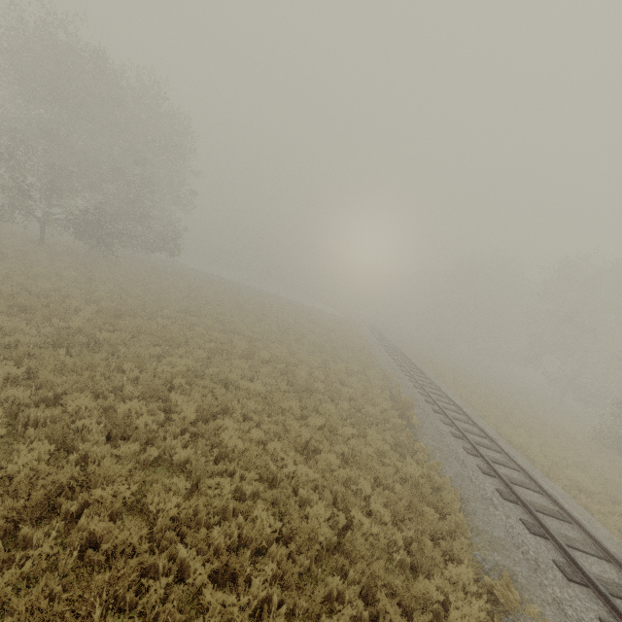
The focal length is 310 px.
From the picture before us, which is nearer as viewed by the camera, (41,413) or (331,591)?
(331,591)

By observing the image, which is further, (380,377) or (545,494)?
(380,377)

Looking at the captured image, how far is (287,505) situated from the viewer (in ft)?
21.7

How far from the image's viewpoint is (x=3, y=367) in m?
7.86

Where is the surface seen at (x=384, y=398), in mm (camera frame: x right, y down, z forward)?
(3723, 4463, 15781)

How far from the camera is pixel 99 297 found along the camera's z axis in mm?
15742

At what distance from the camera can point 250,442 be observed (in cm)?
816

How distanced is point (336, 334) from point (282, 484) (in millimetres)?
22642

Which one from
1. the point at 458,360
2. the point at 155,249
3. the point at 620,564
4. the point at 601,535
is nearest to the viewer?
the point at 620,564

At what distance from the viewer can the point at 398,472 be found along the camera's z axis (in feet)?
31.5

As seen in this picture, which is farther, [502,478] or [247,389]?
[247,389]

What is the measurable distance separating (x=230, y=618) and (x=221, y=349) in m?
11.6

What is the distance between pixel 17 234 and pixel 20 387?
2415cm

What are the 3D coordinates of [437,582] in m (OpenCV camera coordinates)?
(2.33, 4.98, 5.71)

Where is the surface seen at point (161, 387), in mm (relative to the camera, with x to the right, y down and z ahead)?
(-4298, 2198, 8961)

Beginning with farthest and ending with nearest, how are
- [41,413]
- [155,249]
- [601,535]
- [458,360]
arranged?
[458,360] → [155,249] → [601,535] → [41,413]

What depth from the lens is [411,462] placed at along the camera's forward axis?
31.8 ft

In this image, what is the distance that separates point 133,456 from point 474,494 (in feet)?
29.7

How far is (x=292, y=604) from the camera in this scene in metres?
4.52

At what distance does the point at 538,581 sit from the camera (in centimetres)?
637
